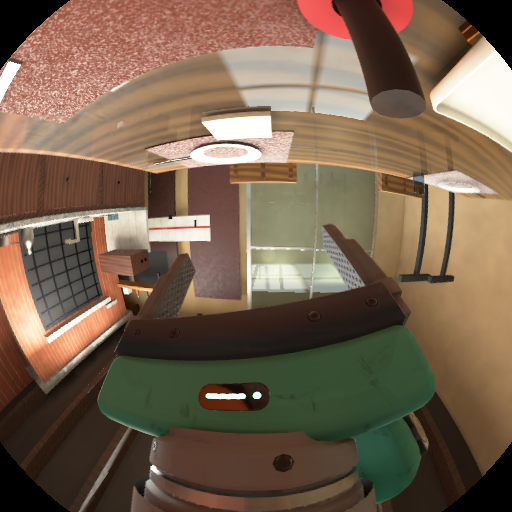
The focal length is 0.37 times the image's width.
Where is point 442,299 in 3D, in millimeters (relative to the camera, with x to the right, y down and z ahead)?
(2743, 640, 1792)

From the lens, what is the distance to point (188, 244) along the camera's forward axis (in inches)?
134.55

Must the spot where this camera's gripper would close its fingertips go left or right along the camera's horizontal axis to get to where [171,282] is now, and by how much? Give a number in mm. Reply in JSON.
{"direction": "left", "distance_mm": 56}

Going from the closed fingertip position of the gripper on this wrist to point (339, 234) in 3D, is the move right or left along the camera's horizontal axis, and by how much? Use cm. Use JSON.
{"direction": "right", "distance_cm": 5.9}

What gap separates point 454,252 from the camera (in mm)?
1605

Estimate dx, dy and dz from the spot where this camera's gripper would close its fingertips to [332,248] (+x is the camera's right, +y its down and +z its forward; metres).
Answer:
(0.053, 0.000, -0.030)

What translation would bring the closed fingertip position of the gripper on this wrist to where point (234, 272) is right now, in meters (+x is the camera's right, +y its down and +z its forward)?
(-0.370, 0.290, 3.113)

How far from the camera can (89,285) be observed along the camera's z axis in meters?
2.353

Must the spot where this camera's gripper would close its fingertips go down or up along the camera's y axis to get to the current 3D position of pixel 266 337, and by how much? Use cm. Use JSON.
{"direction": "down", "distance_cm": 3.0}

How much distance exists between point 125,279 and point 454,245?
238.58 inches

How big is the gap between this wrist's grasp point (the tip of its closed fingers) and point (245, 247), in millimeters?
3181

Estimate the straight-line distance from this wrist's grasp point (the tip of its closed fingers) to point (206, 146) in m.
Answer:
0.512

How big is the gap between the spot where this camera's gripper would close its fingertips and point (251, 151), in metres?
0.567

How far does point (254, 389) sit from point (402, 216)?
407.8cm

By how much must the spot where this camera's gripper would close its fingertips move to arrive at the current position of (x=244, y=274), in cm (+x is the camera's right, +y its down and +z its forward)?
(-20.8, 34.1, 329.6)

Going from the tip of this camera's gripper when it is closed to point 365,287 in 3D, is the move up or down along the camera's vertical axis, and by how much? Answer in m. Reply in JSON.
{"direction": "down", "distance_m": 0.017}

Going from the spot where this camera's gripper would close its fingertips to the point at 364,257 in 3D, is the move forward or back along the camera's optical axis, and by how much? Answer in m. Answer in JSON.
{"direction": "back", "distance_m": 0.058}

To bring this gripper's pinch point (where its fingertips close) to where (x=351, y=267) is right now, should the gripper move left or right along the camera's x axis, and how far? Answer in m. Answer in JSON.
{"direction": "right", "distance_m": 0.053}

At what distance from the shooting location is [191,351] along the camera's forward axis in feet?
0.180

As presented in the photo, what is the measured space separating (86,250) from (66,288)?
737 mm
